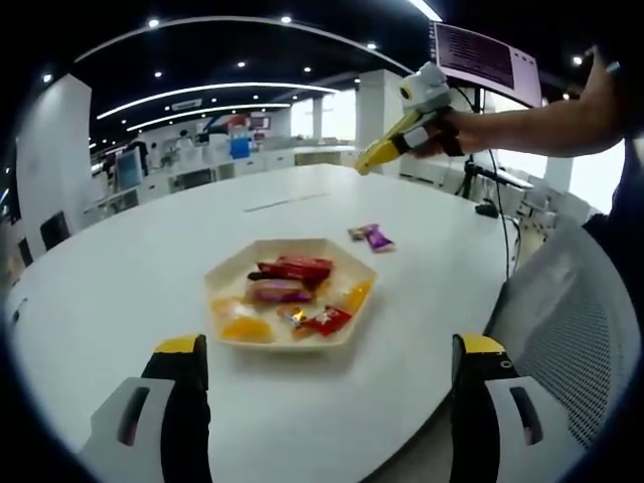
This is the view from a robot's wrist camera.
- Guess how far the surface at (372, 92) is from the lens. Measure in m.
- About 3.499 m from the camera.
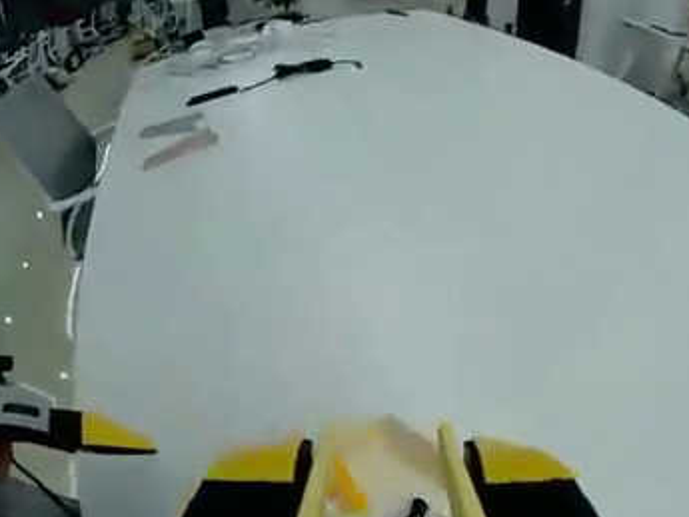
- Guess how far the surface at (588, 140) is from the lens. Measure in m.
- About 0.608 m from the camera.
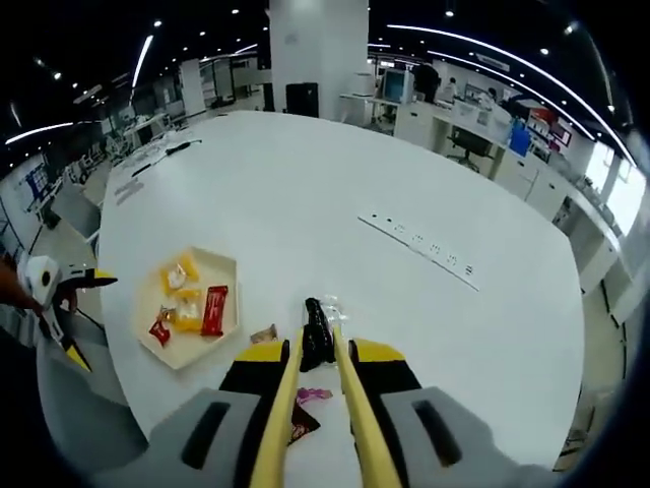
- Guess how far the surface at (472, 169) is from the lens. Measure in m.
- About 2.321 m from the camera.
